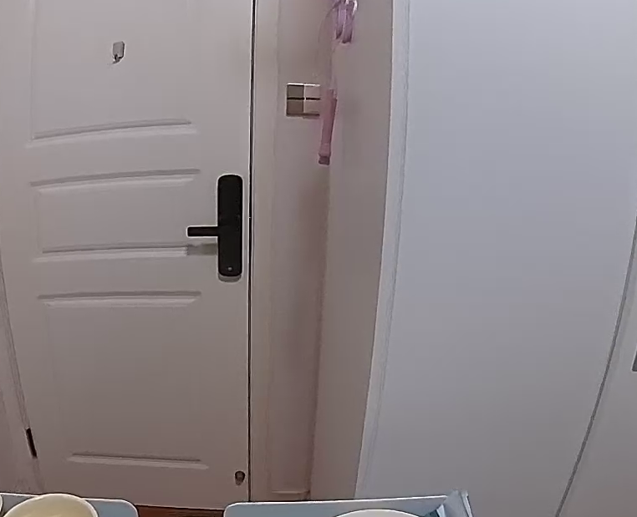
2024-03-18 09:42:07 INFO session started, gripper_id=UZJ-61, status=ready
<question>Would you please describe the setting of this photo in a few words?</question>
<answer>Indoors, facing a closed white door</answer>
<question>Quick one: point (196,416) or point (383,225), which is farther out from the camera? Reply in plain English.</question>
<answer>When point (383,225) and point (196,416) are compared by camera distance, the farther is point (196,416).</answer>
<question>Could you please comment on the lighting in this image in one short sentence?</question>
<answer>The lighting is soft and fairly even, with no harsh glare.</answer>
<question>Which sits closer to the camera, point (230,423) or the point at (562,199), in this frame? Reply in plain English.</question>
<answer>Between point (230,423) and the point at (562,199), the one that comes first in depth is the point at (562,199).</answer>
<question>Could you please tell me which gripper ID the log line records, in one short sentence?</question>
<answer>The log line records the gripper ID as UZJ-61.</answer>
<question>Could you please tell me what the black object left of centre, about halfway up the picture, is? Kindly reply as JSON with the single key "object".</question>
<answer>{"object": "door handle"}</answer>
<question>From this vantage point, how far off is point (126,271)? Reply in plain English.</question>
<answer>Point (126,271) lies at roughly 4.6 ft from the camera.</answer>
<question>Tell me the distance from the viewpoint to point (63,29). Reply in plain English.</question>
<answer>From the look of it, point (63,29) is 4.2 ft from the camera.</answer>
